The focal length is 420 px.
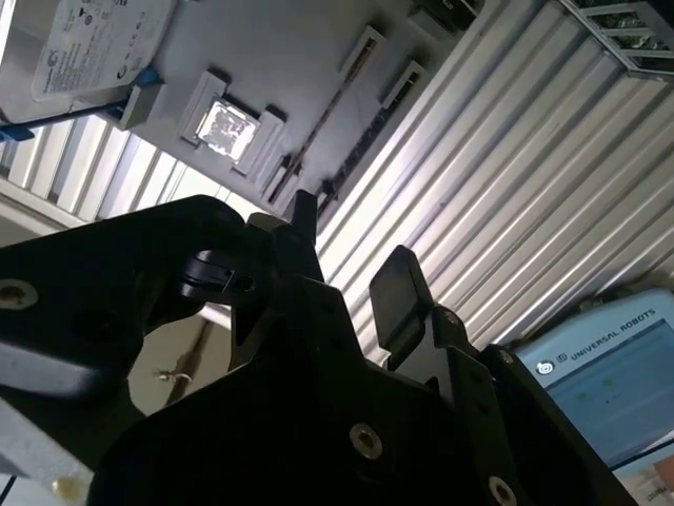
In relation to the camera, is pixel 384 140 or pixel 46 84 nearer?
pixel 46 84

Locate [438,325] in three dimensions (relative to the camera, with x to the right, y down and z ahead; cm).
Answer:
(2.8, 2.0, 11.5)

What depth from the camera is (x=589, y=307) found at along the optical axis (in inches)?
14.98

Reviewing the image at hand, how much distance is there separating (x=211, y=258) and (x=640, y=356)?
0.435 metres

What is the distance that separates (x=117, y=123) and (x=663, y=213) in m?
0.437

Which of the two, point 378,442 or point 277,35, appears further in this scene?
point 277,35

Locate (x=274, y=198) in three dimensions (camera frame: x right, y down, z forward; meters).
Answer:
(-0.049, -0.042, 0.330)

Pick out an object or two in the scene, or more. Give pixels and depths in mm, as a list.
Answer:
- screen [610,385]: 401 mm

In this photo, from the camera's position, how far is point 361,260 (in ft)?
1.233

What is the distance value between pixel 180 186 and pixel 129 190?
0.146ft

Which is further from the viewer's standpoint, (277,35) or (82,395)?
(277,35)

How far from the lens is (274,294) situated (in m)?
0.102

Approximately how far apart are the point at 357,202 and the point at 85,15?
8.58 inches

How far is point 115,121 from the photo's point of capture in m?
0.277

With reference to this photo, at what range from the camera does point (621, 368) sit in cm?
39.1

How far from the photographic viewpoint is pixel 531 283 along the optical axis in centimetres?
38.8

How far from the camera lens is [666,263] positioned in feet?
1.227

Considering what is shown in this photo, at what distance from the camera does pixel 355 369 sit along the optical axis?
0.250 feet
